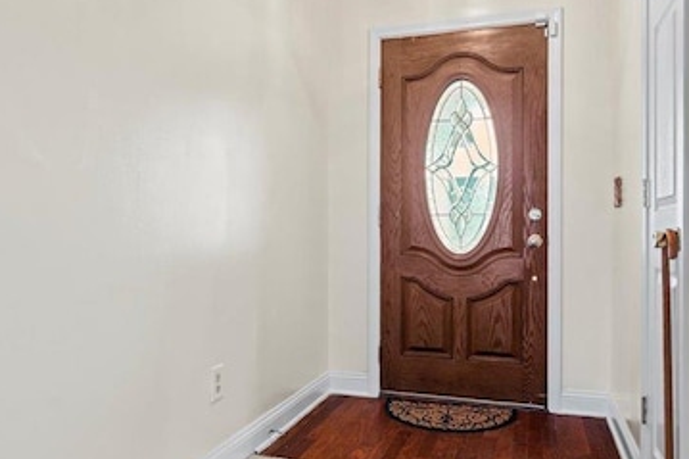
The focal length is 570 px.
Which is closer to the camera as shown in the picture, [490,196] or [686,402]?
[686,402]

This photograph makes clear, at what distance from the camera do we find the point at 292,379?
9.46ft

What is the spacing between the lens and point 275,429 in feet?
8.67

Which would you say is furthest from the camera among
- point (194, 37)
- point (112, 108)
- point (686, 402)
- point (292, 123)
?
point (292, 123)

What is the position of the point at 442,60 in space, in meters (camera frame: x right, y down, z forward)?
(0.56, -0.95, 3.21)

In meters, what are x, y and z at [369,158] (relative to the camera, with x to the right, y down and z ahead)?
(0.15, -0.42, 3.35)

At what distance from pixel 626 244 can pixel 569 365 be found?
86 centimetres

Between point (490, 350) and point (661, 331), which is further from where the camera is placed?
point (490, 350)

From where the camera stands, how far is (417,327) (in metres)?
3.25

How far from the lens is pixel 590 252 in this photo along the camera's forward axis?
296cm

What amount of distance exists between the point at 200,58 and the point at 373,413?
194 cm

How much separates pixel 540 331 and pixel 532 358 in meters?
0.15

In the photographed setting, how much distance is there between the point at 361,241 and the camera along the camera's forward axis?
11.0 feet

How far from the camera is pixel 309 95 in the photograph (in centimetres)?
314

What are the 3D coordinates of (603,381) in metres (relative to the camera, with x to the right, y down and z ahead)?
(1.37, 0.80, 2.93)

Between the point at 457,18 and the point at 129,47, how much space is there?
2048mm

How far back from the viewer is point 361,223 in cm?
336

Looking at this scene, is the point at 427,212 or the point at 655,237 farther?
the point at 427,212

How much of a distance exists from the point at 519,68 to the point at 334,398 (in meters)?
2.12

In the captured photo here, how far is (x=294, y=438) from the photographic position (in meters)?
2.59

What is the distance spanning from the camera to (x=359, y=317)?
335 cm

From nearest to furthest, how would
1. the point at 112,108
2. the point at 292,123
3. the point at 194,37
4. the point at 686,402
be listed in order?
the point at 686,402
the point at 112,108
the point at 194,37
the point at 292,123

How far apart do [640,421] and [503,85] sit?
6.12 feet
